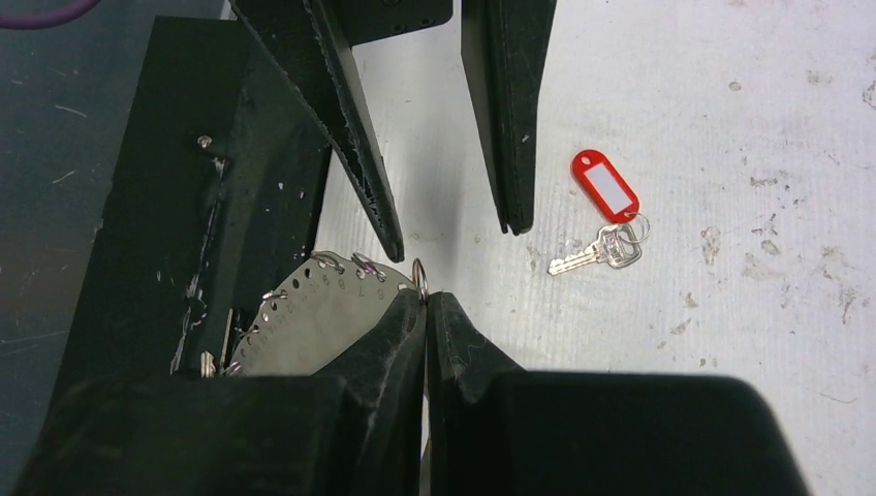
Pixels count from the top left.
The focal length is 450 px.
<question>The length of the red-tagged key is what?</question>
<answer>0.049 m</answer>
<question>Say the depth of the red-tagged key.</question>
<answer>0.262 m</answer>
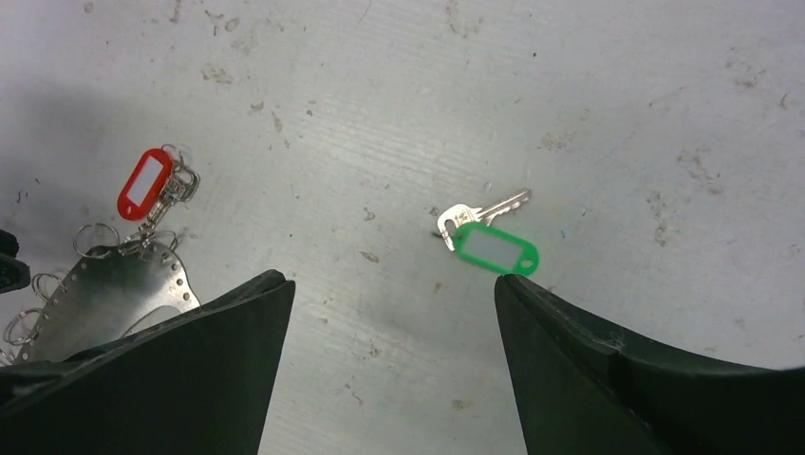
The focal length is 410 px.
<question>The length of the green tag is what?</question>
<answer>0.048 m</answer>
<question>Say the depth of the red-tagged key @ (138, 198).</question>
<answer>0.253 m</answer>
